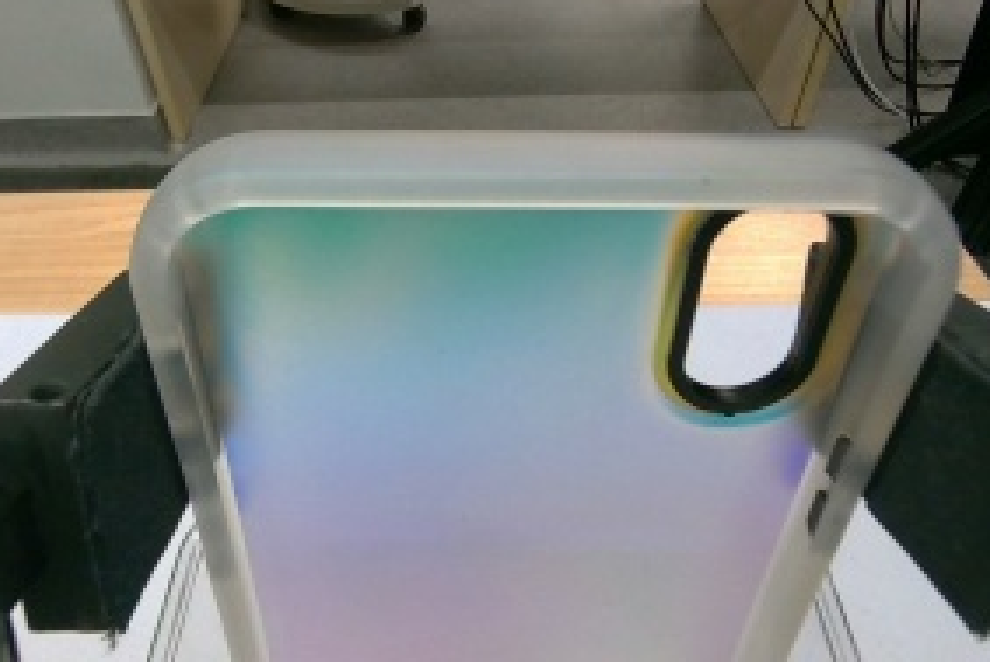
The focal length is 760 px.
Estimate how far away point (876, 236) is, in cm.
6.7
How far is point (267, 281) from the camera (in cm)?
6.6
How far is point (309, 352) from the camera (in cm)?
7.2
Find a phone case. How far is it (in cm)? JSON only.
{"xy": [488, 492], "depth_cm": 8.4}
